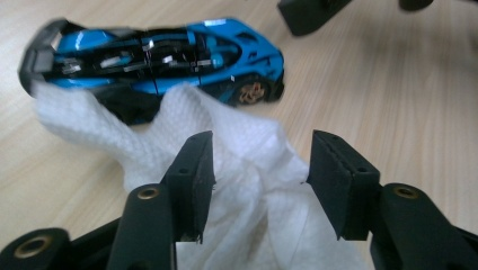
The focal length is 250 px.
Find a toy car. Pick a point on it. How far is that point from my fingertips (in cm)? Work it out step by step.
Where the fingertips would meet: at (260, 151), depth ≈ 11.4 cm
Toy car: at (125, 63), depth ≈ 13.7 cm
Forward = object depth - fingertip depth = 13.7 - 11.4 = 2.3 cm
Right of the fingertips ≈ -7.3 cm
Down from the fingertips ≈ -4.8 cm
Straight-line distance = √(forward² + right² + down²) = √(2.3² + (-7.3)² + (-4.8)²) = 9.0 cm
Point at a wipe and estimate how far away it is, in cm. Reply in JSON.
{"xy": [270, 232], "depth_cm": 9.6}
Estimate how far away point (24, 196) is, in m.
0.120
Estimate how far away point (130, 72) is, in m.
0.135
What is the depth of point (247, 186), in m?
0.099
